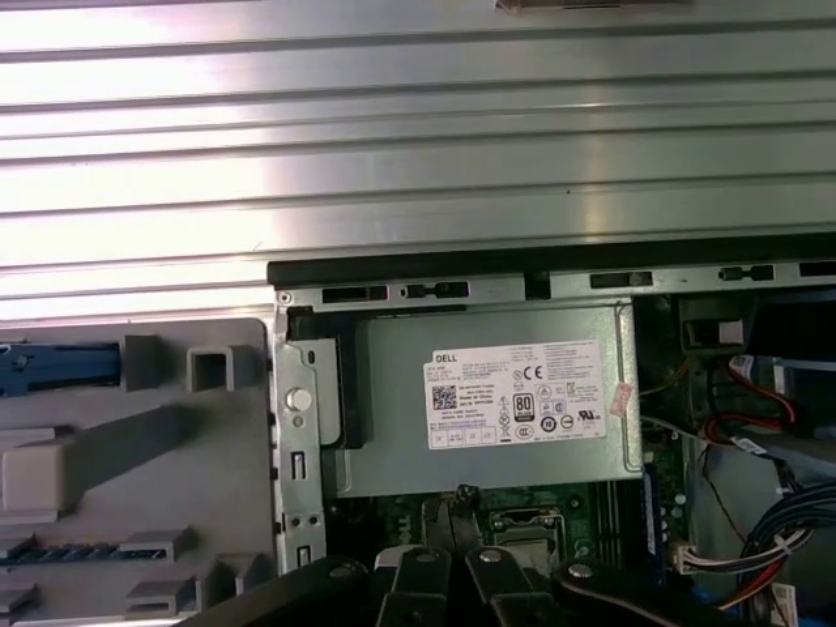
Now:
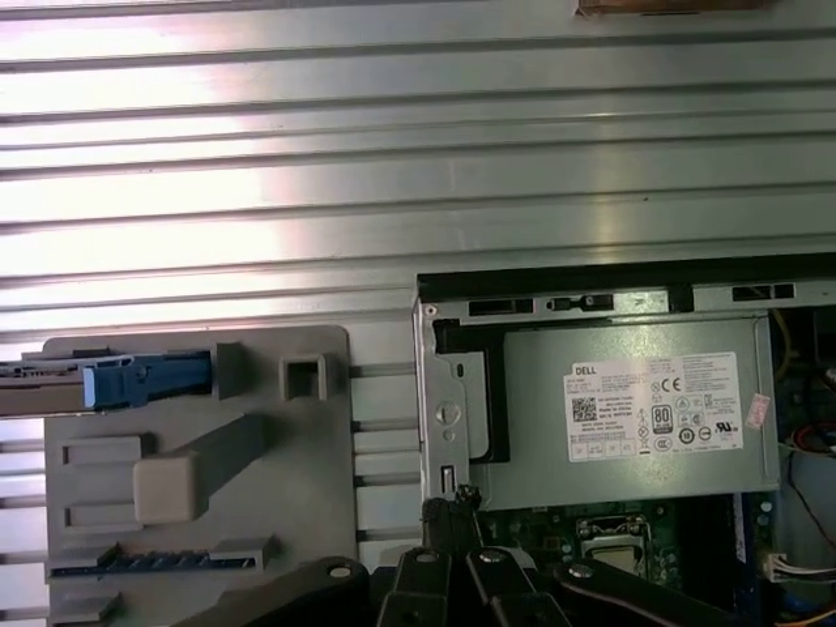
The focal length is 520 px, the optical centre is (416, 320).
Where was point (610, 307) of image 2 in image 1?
[465, 294]
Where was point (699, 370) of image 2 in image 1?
[561, 358]
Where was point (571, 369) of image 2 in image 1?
[431, 356]
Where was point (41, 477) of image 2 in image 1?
out of view
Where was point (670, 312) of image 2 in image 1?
[529, 300]
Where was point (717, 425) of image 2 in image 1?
[580, 413]
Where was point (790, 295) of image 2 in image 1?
[649, 283]
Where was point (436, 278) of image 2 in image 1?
[286, 265]
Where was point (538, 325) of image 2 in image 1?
[396, 313]
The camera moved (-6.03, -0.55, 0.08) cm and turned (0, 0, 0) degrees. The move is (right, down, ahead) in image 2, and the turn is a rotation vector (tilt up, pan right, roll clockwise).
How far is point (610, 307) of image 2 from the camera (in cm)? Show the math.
Match in image 1: (465, 294)
Lens distortion: small
Corrected for the turn = (465, 294) rotated by (0, 0, 0) degrees = (465, 294)
Disparity in x = 465 − 610 = -145 px
Pixels from centre = 465 − 416 = 49 px
Depth = (focal length × move right − pixels from centre × move ahead) / disparity = (520 × (-6.03) − 49 × 0.08) / (-145) = (-3135.6 − 3.92) / (-145) = -3139.52 / (-145) = 21.7 cm
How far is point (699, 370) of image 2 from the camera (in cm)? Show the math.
Match in image 1: (561, 358)
Lens distortion: small
Corrected for the turn = (561, 358) rotated by (0, 0, 0) degrees = (561, 358)
Disparity in x = 561 − 699 = -138 px
Pixels from centre = 561 − 416 = 145 px
Depth = (focal length × move right − pixels from centre × move ahead) / disparity = (520 × (-6.03) − 145 × 0.08) / (-138) = (-3135.6 − 11.6) / (-138) = -3147.2 / (-138) = 22.8 cm
